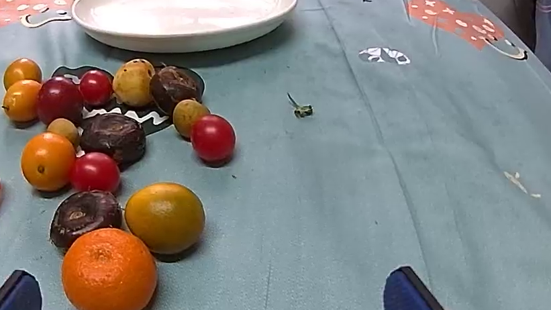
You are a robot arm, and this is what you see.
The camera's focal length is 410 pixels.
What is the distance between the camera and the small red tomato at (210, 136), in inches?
10.5
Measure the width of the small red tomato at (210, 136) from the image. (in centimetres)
2.9
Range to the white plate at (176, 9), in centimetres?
48.1
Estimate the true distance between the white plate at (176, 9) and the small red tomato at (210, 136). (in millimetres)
274
